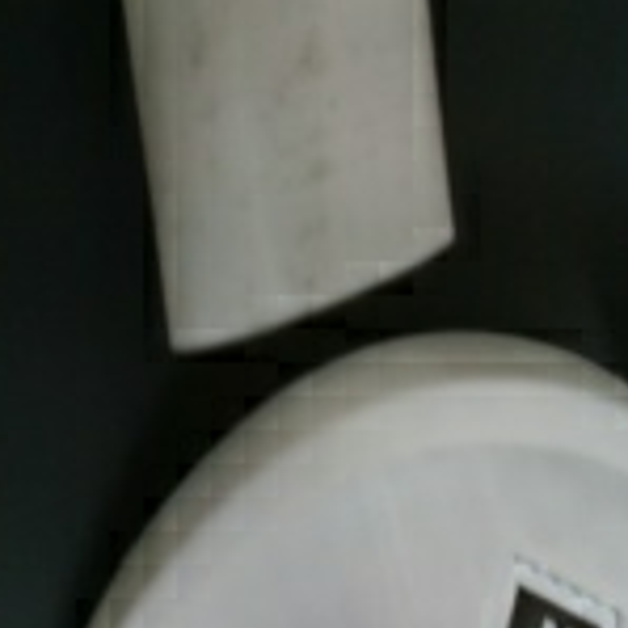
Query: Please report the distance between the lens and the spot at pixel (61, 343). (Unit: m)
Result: 0.122
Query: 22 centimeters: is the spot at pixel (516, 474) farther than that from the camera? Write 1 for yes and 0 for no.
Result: 0
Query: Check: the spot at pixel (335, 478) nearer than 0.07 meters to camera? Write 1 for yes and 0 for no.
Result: 0
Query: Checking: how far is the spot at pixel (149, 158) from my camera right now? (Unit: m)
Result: 0.089
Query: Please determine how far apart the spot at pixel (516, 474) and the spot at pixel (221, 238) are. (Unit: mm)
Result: 69
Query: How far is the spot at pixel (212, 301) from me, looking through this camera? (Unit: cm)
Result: 8.4
